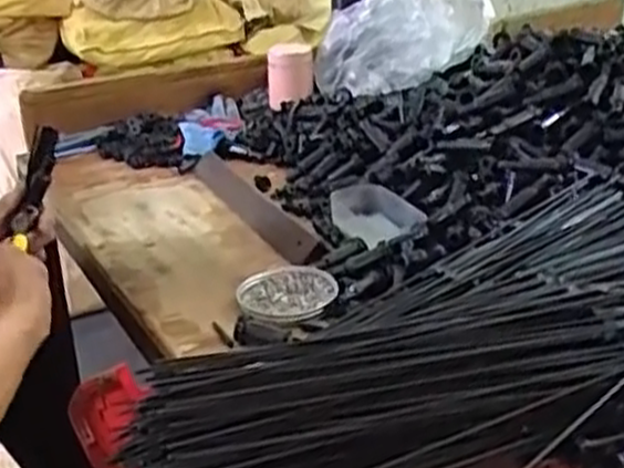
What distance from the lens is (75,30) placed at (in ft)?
7.633

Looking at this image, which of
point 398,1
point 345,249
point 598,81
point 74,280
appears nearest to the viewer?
point 345,249

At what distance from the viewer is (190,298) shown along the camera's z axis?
0.808 meters

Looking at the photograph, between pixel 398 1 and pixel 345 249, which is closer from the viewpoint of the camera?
pixel 345 249

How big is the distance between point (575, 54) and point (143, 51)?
149.6cm

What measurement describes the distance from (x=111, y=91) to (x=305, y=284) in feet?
1.825

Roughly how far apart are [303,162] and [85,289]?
1161 mm

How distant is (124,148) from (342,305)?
1.820 feet

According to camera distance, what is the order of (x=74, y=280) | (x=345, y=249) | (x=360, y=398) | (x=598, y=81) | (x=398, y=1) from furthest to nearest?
(x=74, y=280)
(x=398, y=1)
(x=598, y=81)
(x=345, y=249)
(x=360, y=398)

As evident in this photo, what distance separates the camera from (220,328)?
77.0cm

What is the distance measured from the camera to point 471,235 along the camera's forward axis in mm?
807

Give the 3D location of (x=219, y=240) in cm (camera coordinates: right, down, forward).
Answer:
(-9.8, 0.7, 92.1)

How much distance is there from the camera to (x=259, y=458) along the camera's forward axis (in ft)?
1.729

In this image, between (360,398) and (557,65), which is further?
(557,65)

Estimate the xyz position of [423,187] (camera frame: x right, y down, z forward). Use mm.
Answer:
(115, -48, 912)

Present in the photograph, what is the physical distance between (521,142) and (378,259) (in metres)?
0.219

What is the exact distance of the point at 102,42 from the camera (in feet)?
7.080

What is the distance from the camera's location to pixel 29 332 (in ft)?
2.137

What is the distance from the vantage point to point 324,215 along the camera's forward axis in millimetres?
953

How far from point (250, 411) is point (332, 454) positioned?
56mm

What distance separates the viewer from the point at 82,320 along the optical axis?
7.417ft

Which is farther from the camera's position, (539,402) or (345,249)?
(345,249)

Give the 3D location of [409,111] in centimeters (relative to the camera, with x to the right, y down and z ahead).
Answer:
(11.8, -14.9, 106.1)
